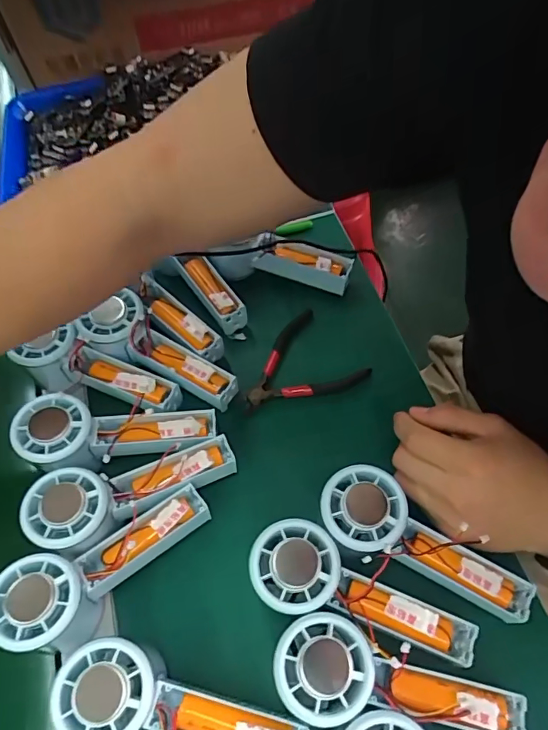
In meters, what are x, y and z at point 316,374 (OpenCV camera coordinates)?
(0.039, 0.011, 0.416)

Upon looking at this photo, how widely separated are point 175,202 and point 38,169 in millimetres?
412

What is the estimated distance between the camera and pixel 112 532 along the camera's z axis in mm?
333

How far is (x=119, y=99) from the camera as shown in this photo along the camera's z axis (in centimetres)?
60.3

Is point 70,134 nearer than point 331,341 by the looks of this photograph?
No

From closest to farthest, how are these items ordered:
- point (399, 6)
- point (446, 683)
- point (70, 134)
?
point (399, 6)
point (446, 683)
point (70, 134)

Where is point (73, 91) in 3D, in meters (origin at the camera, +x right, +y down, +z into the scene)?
(-0.261, -0.353, 0.653)

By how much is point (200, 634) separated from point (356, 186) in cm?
32.3

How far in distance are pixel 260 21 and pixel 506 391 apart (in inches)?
22.64

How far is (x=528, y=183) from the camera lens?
1.079ft

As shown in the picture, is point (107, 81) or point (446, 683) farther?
point (107, 81)

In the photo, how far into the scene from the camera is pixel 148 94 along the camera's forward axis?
2.040 feet

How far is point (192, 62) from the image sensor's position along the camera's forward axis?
638 mm

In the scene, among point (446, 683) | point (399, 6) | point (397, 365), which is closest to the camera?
point (399, 6)

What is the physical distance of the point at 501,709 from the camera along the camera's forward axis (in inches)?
9.82

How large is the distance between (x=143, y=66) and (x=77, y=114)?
0.343 ft

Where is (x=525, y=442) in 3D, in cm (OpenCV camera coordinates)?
(17.3, 5.4, 30.5)

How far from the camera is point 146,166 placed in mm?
283

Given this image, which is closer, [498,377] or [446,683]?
[446,683]

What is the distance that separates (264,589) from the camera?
10.72 inches

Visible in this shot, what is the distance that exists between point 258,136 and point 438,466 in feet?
0.738

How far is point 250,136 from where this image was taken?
259mm
